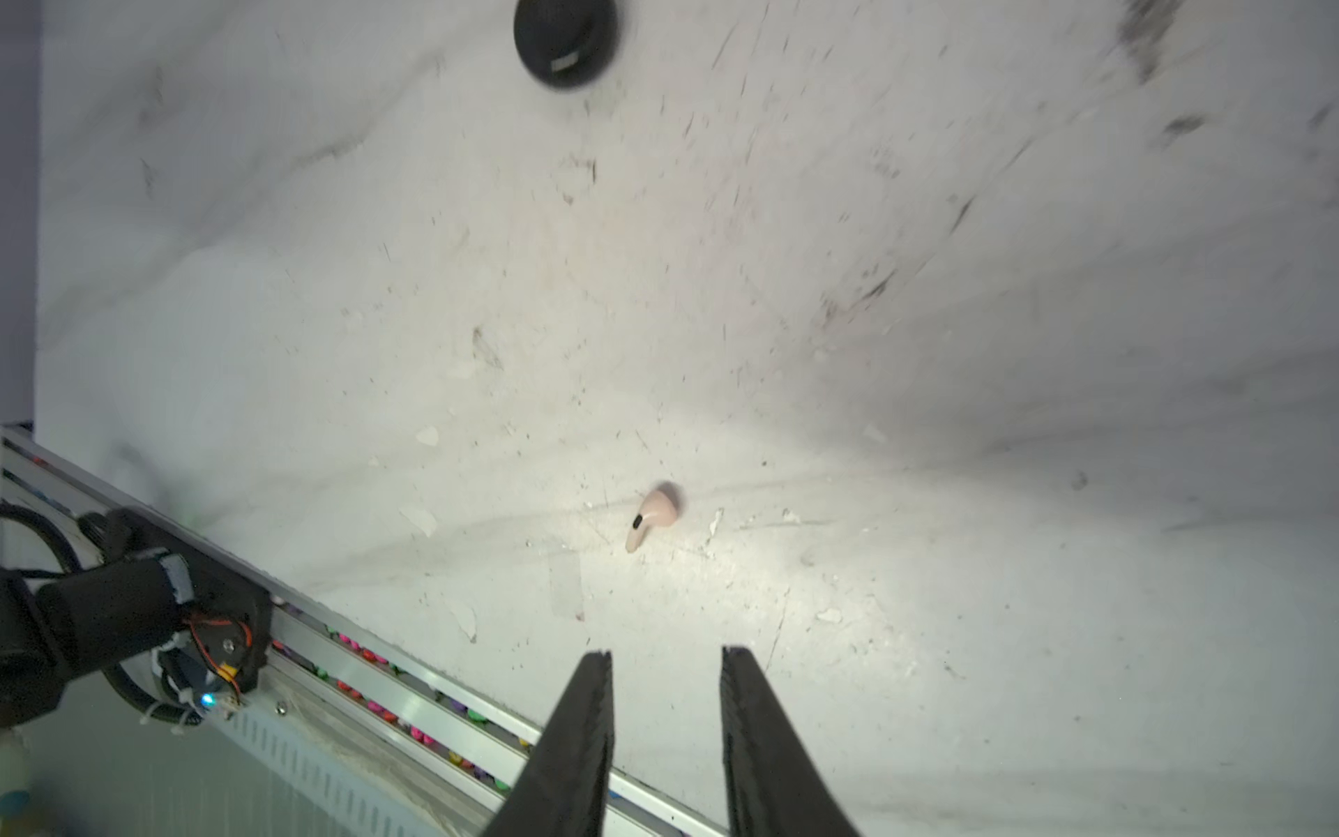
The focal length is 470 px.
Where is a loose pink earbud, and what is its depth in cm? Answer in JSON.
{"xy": [653, 510], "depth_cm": 20.8}
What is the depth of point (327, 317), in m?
0.293
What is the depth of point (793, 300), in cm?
19.5
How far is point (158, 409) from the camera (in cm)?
36.5
